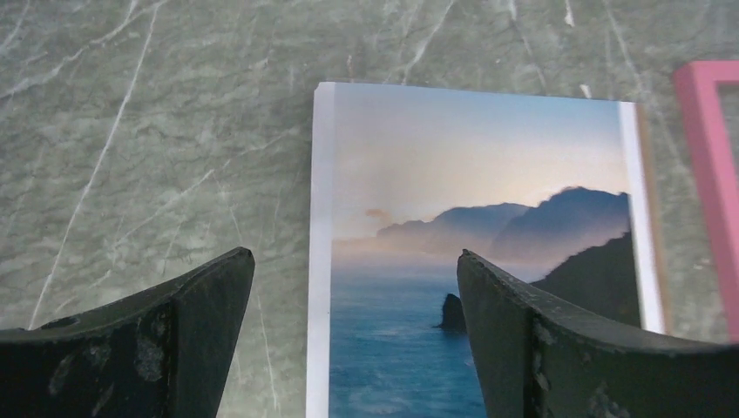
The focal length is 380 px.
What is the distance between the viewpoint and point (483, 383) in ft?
0.385

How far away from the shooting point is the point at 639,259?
0.326 m

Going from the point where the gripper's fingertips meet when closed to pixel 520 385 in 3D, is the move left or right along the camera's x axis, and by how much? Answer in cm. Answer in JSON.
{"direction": "right", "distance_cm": 4.2}

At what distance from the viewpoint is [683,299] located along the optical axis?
13.00 inches

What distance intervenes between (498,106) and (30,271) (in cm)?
39.4

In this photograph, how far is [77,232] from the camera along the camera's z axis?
0.280 meters

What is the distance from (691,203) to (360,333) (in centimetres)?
33.0

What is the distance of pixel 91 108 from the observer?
29.6 centimetres

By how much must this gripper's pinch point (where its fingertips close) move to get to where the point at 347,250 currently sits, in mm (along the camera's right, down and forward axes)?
(-11, 13, 149)

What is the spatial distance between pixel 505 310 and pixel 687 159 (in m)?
0.380

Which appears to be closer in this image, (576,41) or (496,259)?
(496,259)

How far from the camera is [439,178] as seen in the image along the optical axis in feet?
1.040

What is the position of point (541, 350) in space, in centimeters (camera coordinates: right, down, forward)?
(3.6, 2.9, 7.8)

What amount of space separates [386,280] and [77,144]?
0.867 ft

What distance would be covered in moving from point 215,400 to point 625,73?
0.431 meters

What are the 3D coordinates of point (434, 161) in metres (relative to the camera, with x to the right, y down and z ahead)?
(0.056, -0.042, 0.319)

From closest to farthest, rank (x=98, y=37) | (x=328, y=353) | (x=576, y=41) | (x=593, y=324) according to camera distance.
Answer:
(x=593, y=324) < (x=328, y=353) < (x=98, y=37) < (x=576, y=41)

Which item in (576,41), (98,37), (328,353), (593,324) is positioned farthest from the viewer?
(576,41)

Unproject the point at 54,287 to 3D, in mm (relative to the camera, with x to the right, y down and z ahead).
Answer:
(-230, 56, 272)

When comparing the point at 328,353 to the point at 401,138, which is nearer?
the point at 328,353

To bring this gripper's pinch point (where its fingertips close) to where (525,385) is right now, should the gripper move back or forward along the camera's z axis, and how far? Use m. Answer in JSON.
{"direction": "back", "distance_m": 0.064}

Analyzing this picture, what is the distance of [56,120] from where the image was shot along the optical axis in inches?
11.48

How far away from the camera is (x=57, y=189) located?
28.3 centimetres

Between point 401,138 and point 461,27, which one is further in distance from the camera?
point 461,27

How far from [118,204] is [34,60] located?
0.451ft

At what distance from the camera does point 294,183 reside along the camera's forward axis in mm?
306

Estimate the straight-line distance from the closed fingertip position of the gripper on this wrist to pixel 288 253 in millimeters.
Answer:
159
